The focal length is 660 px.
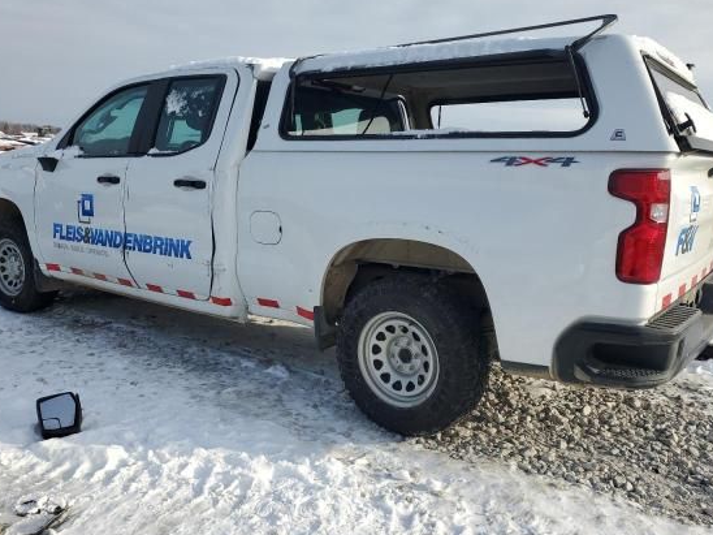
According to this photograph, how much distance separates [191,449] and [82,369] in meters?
1.57

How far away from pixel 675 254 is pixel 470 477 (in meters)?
1.46

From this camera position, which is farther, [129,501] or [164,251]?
[164,251]

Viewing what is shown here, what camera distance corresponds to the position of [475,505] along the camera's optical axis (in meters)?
3.01

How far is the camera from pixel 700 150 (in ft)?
9.90

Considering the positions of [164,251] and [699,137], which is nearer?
[699,137]

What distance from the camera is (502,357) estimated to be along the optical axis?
329 centimetres

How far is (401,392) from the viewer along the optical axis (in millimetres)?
3698

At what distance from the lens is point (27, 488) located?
3050mm

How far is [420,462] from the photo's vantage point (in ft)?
11.2

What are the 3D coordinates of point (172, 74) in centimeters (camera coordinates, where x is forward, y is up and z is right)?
(478, 138, -132)

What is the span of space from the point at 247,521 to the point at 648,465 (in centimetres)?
208

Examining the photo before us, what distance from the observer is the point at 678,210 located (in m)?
3.00

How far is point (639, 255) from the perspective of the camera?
2.86 metres

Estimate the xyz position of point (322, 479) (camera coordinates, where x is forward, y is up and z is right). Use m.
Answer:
(3.20, -1.03, -0.17)

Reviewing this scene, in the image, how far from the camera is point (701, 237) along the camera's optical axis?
369 cm

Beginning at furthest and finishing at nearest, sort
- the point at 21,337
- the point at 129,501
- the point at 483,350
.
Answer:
the point at 21,337 → the point at 483,350 → the point at 129,501

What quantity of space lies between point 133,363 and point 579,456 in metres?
3.05

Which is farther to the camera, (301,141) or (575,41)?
(301,141)

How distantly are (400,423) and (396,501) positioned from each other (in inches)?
26.1

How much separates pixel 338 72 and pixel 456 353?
1.77 metres

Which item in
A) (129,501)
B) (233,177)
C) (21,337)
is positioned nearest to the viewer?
(129,501)

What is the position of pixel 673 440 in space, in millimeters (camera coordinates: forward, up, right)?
(3728, -975, 1785)
